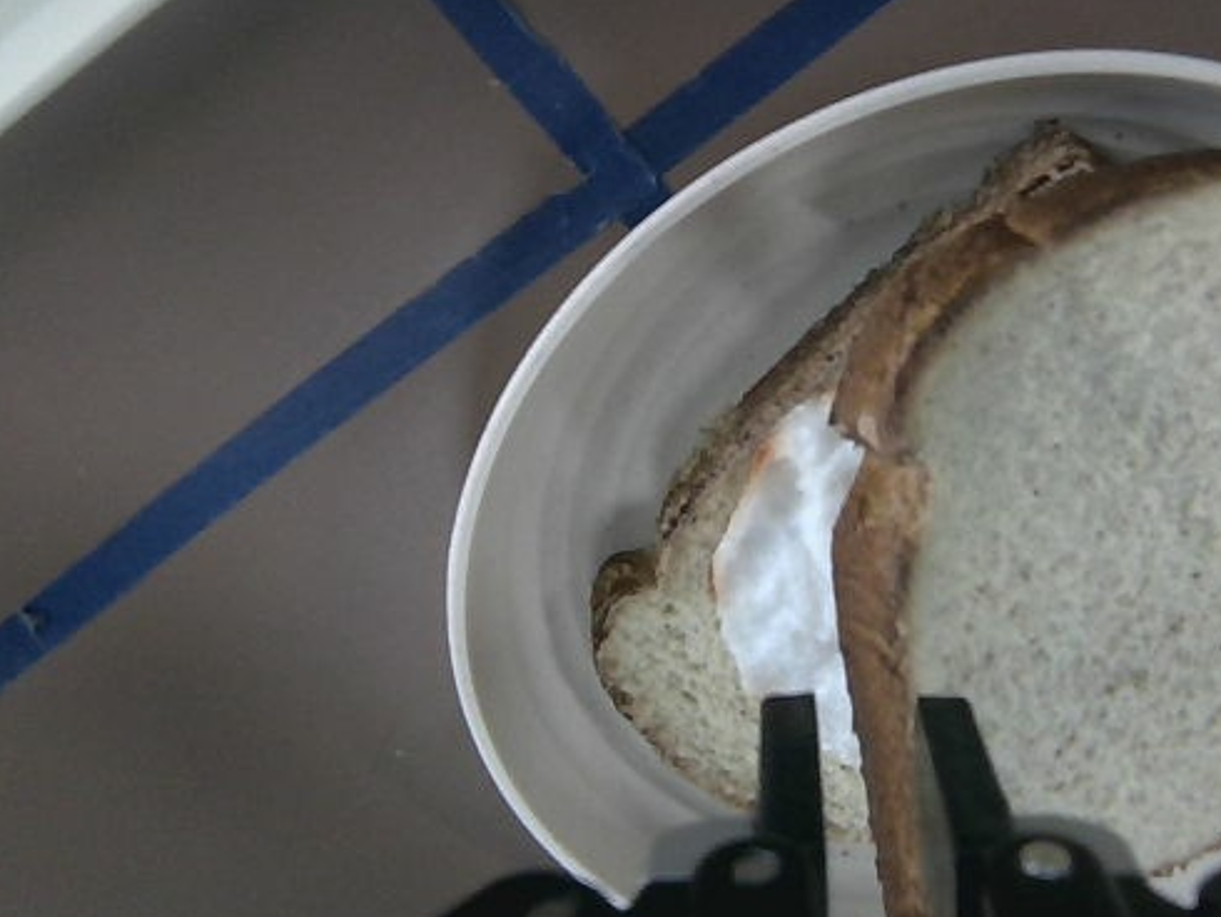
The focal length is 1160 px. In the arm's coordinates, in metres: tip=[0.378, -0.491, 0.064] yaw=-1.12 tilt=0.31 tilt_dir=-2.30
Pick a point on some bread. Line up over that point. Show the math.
Bread: at (1149, 502)
Where the gripper would land: (835, 657)
Offset right in the picture ≈ 0.052 m
Offset up in the picture ≈ 0.020 m
Picture right, in the arm's axes = (cos(yaw), sin(yaw)) = (cos(-1.12), sin(-1.12)) = (0.436, -0.900)
Picture up, in the arm's axes = (-sin(yaw), cos(yaw)) = (0.900, 0.436)
Move = offset right · picture right + offset up · picture up = 0.052 · (0.436, -0.900) + 0.020 · (0.900, 0.436) = (0.041, -0.038) m
Goal = tip + move = (0.378, -0.491) + (0.041, -0.038) = (0.419, -0.529) m
Length of the move = √(0.041² + (-0.038)²) = 0.056 m
Lined up to begin with (within 0.02 m)? 0.056 ≥ 0.02, so no
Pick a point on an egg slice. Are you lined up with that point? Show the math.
Egg slice: at (751, 589)
Where the gripper would land: (835, 657)
Offset right in the picture ≈ -0.011 m
Offset up in the picture ≈ -0.001 m
Picture right, in the arm's axes = (cos(yaw), sin(yaw)) = (cos(-1.12), sin(-1.12)) = (0.436, -0.900)
Picture up, in the arm's axes = (-sin(yaw), cos(yaw)) = (0.900, 0.436)
Move = offset right · picture right + offset up · picture up = -0.011 · (0.436, -0.900) + (-0.001) · (0.900, 0.436) = (-0.006, 0.009) m
Goal = tip + move = (0.378, -0.491) + (-0.006, 0.009) = (0.372, -0.482) m
Length of the move = √((-0.006)² + 0.009²) = 0.011 m
Lined up (within 0.02 m)? 0.011 < 0.02, so yes
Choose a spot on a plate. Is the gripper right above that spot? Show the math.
Plate: at (564, 407)
Where the gripper would land: (835, 657)
Offset right in the picture ≈ -0.040 m
Offset up in the picture ≈ 0.035 m
Picture right, in the arm's axes = (cos(yaw), sin(yaw)) = (cos(-1.12), sin(-1.12)) = (0.436, -0.900)
Picture up, in the arm's axes = (-sin(yaw), cos(yaw)) = (0.900, 0.436)
Move = offset right · picture right + offset up · picture up = -0.040 · (0.436, -0.900) + 0.035 · (0.900, 0.436) = (0.014, 0.051) m
Goal = tip + move = (0.378, -0.491) + (0.014, 0.051) = (0.392, -0.440) m
Length of the move = √(0.014² + 0.051²) = 0.053 m
Lined up (within 0.02 m)? 0.053 ≥ 0.02, so no
